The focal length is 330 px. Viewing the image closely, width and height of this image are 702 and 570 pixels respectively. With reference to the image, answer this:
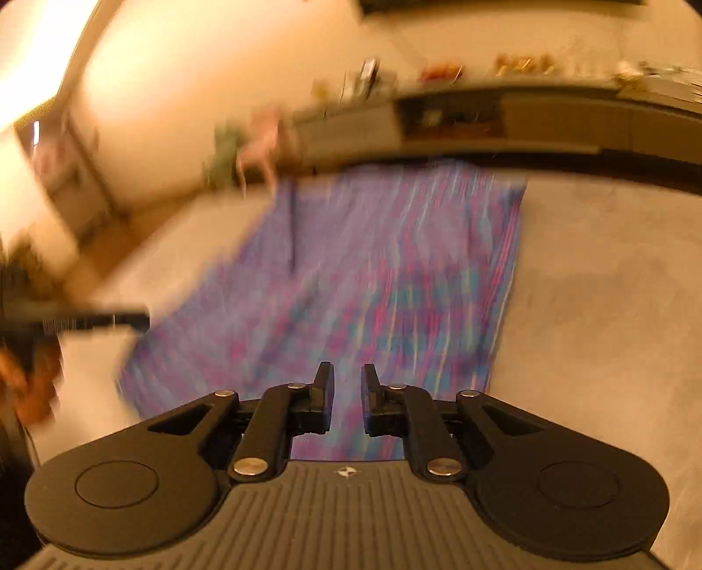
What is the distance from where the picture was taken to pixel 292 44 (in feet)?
5.053

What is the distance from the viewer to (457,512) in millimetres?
44

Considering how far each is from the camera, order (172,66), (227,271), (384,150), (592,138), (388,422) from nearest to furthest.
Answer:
1. (388,422)
2. (227,271)
3. (592,138)
4. (384,150)
5. (172,66)

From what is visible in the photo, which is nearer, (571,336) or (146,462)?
(146,462)

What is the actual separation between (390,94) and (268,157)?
41.38 inches

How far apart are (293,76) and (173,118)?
1.477 meters

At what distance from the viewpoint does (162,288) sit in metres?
0.458

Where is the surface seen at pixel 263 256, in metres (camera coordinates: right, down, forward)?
(-0.117, -0.055, 0.404)

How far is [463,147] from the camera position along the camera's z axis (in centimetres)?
129.4

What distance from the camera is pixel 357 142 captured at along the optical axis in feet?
5.096

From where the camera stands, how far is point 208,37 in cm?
163.2

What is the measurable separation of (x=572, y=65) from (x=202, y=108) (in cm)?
265.2

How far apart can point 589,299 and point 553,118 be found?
4.113 feet

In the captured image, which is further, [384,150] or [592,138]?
[384,150]

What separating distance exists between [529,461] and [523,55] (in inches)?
70.30

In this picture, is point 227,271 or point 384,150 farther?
point 384,150

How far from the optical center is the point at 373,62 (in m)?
1.312

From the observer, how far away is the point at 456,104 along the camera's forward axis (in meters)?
1.352

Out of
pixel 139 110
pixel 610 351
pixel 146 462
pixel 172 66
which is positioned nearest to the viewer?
pixel 146 462

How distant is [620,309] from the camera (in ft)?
0.627

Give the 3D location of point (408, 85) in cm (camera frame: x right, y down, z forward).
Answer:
(26.2, -105.5, 134.6)

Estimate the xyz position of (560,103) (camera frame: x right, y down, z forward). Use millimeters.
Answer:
(819, -786, 941)

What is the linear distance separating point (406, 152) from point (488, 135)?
16.50 inches
